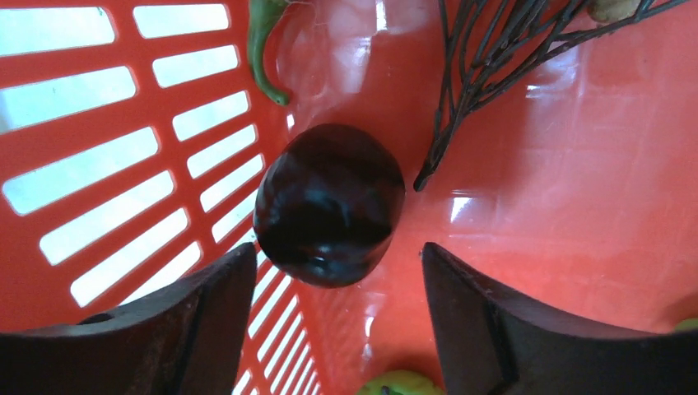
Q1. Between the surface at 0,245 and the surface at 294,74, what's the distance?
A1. 0.114 m.

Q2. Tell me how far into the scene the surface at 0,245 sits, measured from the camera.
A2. 0.078 m.

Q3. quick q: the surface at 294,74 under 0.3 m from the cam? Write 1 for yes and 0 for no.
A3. 1

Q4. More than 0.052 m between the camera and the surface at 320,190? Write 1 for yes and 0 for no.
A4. 1

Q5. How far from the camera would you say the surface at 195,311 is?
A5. 0.090 m.

